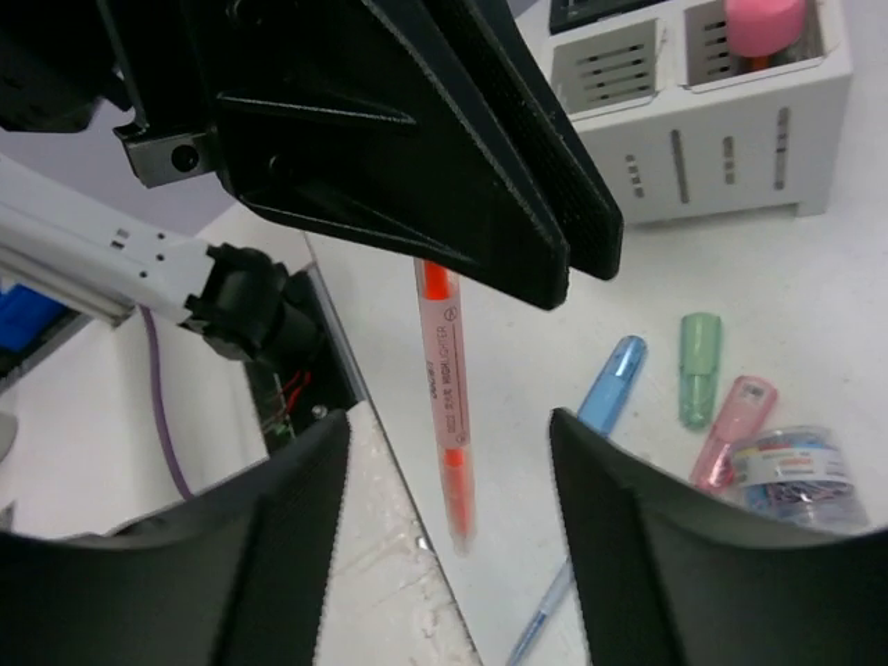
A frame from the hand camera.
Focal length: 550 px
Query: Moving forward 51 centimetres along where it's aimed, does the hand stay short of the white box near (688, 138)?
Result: No
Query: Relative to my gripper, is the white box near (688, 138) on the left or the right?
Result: Right
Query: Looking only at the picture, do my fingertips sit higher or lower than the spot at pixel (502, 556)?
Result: Higher
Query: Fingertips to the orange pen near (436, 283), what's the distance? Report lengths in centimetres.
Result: ~4.3 centimetres
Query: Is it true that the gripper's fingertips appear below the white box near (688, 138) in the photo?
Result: Yes
